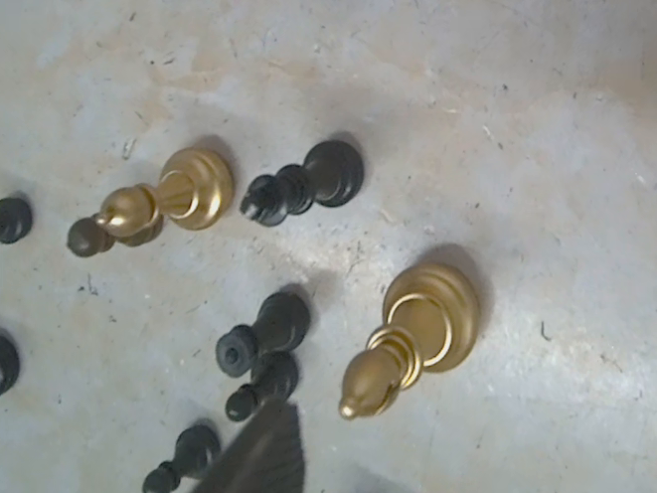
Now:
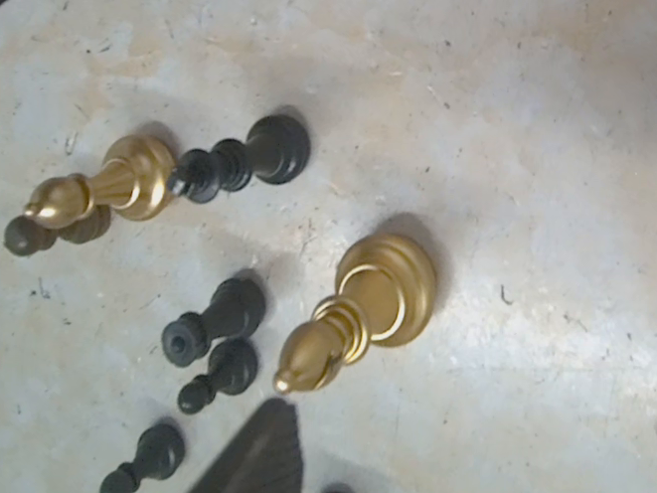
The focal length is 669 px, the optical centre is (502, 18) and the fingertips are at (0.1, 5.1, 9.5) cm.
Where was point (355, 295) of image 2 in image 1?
[407, 323]
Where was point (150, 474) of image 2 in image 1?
[188, 473]
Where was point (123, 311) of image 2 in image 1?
[169, 314]
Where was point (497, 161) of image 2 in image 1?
[545, 203]
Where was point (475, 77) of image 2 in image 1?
[530, 121]
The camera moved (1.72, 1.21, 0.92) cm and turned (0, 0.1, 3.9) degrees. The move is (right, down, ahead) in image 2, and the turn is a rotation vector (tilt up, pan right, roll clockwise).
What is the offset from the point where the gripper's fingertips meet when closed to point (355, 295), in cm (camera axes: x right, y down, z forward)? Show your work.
In image 1: (407, 323)
Lens distortion: small
Corrected for the turn = (407, 323) rotated by (0, -0.1, -3.9) degrees = (427, 329)
Shift in x = 427 - 355 = 72 px
Pixels from centre = 427 - 502 = -75 px
Depth = (focal length * move right - pixels from centre * move ahead) / shift = (669 * 1.72 - (-75) * 0.92) / 72 = (1150.68 - (-69)) / 72 = 1219.68 / 72 = 16.9 cm
Right of the camera ≈ -3.7 cm
Down from the camera ≈ 6.5 cm
Offset = (right, down, depth) - fingertips = (-3.7, 6.5, 16.9) - (0.1, 5.1, 9.5) = (-3.8, 1.4, 7.4) cm
If I closed now, would that point be between the fingertips? no
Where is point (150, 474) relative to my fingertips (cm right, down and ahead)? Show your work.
In image 1: (188, 473)
Lens distortion: small
Corrected for the turn = (188, 473) rotated by (0, -0.1, -3.9) degrees = (218, 494)
Shift in x = 218 - 150 = 68 px
Pixels from centre = 218 - 502 = -284 px
Depth = (focal length * move right - pixels from centre * move ahead) / shift = (669 * 1.72 - (-284) * 0.92) / 68 = (1150.68 - (-261.28)) / 68 = 1411.96 / 68 = 20.8 cm
Right of the camera ≈ -11.0 cm
Down from the camera ≈ 13.3 cm
Offset = (right, down, depth) - fingertips = (-11.0, 13.3, 20.8) - (0.1, 5.1, 9.5) = (-11.1, 8.2, 11.3) cm
If I closed now, would that point be between the fingertips? no
